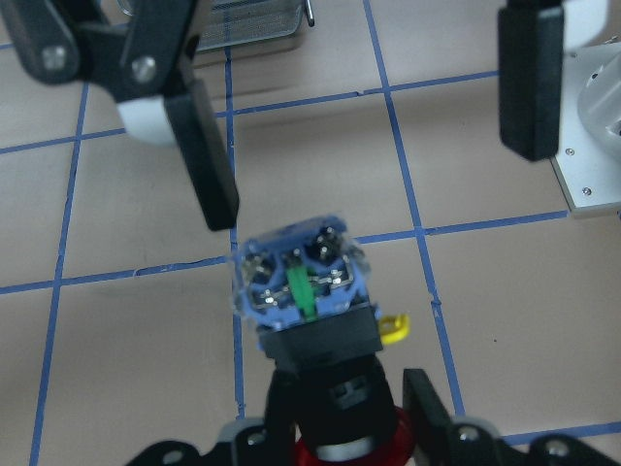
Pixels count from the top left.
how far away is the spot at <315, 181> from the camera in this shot Maybe 24.5 inches.
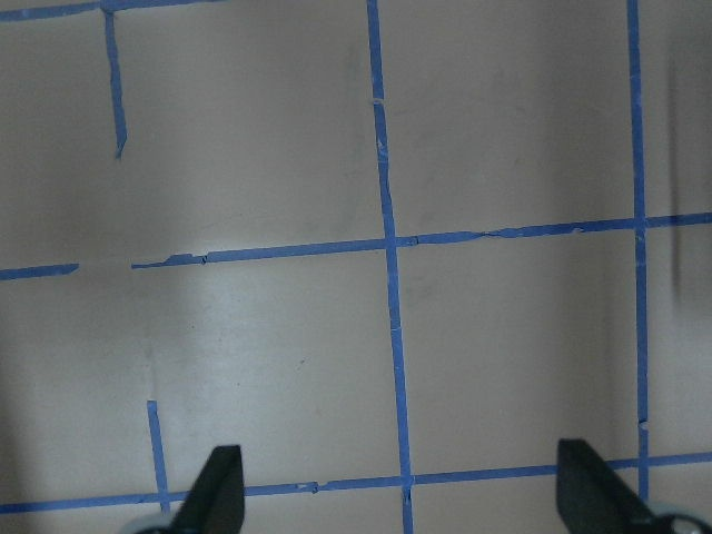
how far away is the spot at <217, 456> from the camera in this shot Maybe 5.4 inches.
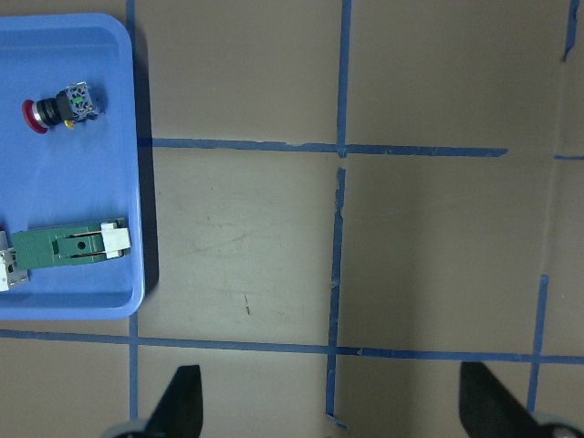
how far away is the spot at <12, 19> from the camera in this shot Maybe 17.9 inches.
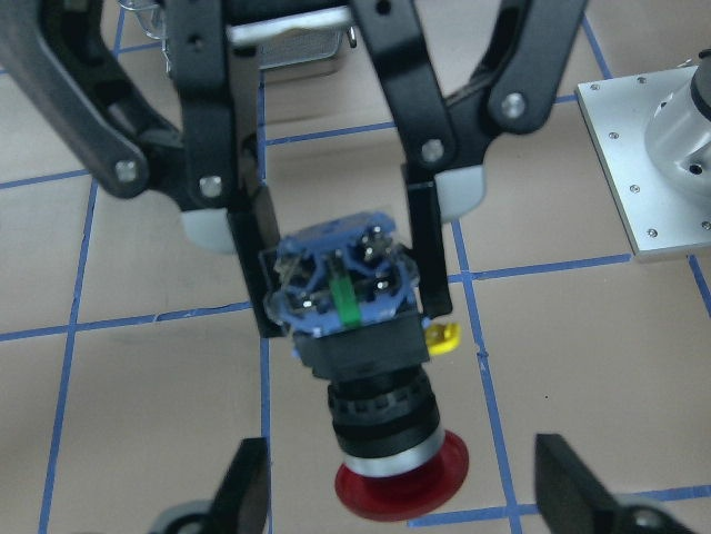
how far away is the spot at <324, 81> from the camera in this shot Maybe 29.5 inches.
